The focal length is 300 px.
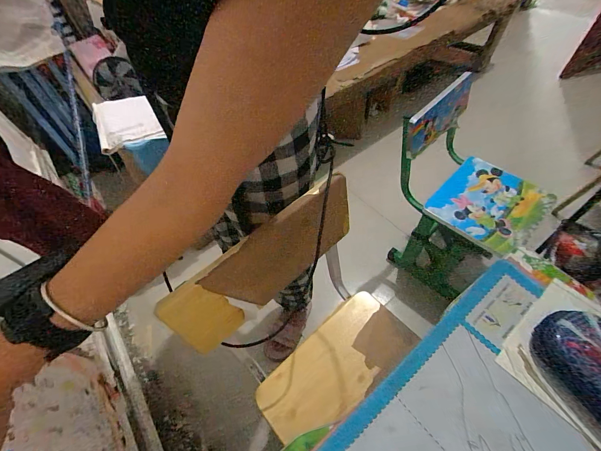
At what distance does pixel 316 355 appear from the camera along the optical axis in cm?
62.0

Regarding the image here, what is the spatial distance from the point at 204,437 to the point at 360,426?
70.2cm

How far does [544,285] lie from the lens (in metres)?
0.481

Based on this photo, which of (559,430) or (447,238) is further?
(447,238)

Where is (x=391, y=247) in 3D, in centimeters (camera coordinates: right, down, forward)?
(35.4, 8.6, 115.4)

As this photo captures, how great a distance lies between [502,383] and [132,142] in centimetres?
96.1

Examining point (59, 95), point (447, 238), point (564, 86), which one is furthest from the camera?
point (564, 86)

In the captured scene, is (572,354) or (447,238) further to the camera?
(447,238)

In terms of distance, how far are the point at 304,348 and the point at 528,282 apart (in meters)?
0.429

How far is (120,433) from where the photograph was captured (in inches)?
21.77

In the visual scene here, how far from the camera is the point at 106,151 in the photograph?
80.2 cm

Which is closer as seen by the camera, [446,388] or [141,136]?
[446,388]

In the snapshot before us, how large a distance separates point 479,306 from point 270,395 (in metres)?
0.417

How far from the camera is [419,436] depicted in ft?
1.258

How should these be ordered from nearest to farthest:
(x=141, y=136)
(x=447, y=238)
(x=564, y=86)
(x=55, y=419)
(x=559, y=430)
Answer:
(x=559, y=430) → (x=55, y=419) → (x=141, y=136) → (x=447, y=238) → (x=564, y=86)

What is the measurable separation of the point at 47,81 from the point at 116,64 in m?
0.539

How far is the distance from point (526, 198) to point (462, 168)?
201mm

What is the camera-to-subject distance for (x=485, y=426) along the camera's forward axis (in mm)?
383

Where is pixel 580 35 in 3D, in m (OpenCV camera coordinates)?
(1.606, -1.087, 1.694)

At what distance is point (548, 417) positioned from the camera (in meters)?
0.382

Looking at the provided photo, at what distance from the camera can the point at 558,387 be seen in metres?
0.396

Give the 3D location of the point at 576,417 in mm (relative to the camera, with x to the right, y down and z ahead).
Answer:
(352, 245, 377)

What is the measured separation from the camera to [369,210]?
1259 mm
